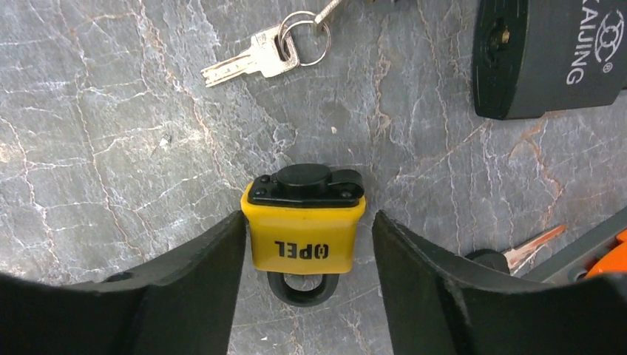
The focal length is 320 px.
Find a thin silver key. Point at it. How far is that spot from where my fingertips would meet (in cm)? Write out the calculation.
Where the fingertips would meet: at (308, 214), depth ≈ 15.0 cm
Thin silver key: at (257, 59), depth ≈ 13.0 cm
Ahead = object depth - fingertip depth = 13.0 - 15.0 = -2.0 cm
Right of the fingertips ≈ -2.1 cm
Down from the fingertips ≈ -6.5 cm
Straight-line distance = √(ahead² + right² + down²) = √((-2.0)² + (-2.1)² + (-6.5)²) = 7.1 cm
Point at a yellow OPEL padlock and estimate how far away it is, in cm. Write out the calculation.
Position in the image: (303, 203)
Edge pixels: (251, 246), (357, 223)
Span in pixels = √((357 - 251)² + (246 - 223)²) = 108 px
Actual span ≈ 4.5 cm
Depth = focal length · actual span / span in pixels = 320 · 4.5 / 108 = 13.3 cm
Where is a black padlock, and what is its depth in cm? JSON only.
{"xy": [549, 51], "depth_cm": 11.0}
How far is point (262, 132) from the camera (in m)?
0.141
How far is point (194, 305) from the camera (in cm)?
8.4
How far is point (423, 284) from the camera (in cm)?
8.2
